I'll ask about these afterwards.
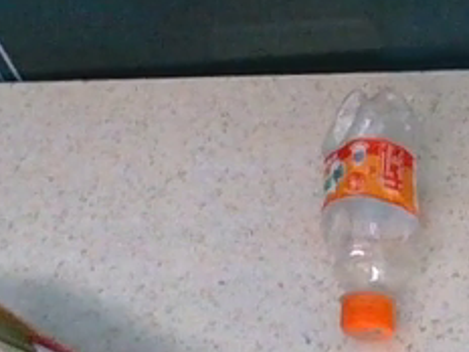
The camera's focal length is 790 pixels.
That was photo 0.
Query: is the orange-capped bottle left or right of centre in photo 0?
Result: Right
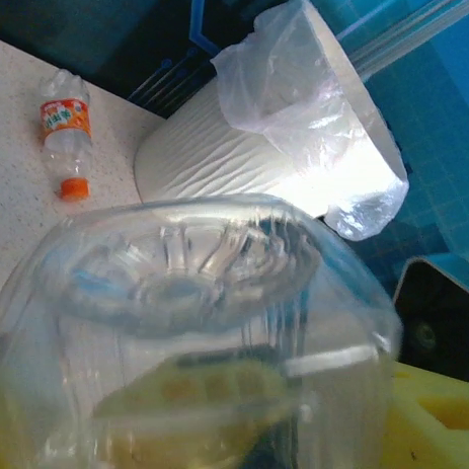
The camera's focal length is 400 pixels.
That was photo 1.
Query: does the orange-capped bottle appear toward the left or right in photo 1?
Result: Left
